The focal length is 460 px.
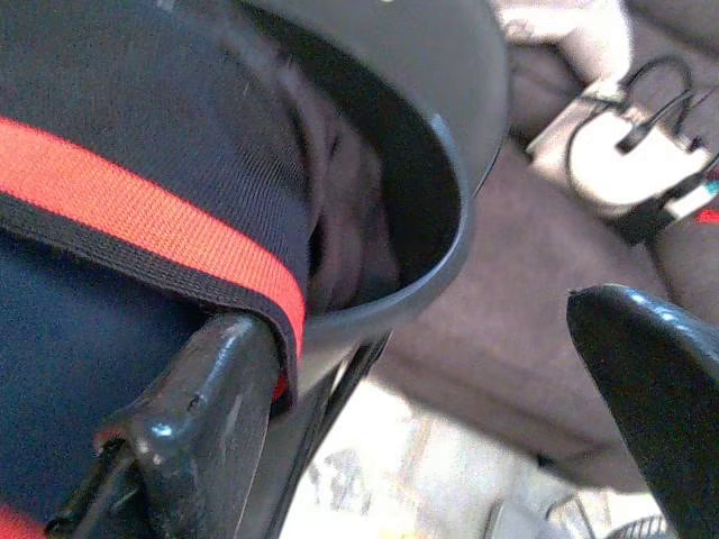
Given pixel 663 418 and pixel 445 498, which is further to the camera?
pixel 445 498

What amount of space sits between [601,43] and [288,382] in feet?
3.072

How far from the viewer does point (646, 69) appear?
2.880ft

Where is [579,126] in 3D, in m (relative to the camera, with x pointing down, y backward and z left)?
(-0.250, -0.793, -0.388)

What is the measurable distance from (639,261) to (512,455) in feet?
1.618

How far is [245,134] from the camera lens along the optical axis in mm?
126

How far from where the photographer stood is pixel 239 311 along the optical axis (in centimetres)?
8.6

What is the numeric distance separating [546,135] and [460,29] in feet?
1.845

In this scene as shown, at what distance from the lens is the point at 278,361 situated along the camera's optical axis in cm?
9.7

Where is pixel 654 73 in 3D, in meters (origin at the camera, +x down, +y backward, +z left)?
(-0.385, -0.884, -0.584)

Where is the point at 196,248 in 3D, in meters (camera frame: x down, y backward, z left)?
(-0.004, -0.090, 0.033)

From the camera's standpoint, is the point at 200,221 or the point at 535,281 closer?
the point at 200,221

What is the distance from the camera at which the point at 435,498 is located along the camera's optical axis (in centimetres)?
87.5

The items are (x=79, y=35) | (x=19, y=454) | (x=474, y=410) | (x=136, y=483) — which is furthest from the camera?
(x=474, y=410)

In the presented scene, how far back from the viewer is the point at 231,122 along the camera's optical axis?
0.125 m

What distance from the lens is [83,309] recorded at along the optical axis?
92mm

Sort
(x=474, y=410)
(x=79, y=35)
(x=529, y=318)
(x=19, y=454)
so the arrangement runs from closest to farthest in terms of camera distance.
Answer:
(x=19, y=454) → (x=79, y=35) → (x=529, y=318) → (x=474, y=410)

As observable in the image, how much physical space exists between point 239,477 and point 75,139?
0.083 m

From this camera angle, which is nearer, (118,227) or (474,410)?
(118,227)

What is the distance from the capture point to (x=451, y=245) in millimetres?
245

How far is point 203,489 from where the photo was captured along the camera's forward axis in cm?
6.0

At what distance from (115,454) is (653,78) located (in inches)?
43.56

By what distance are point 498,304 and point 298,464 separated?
37.4 cm
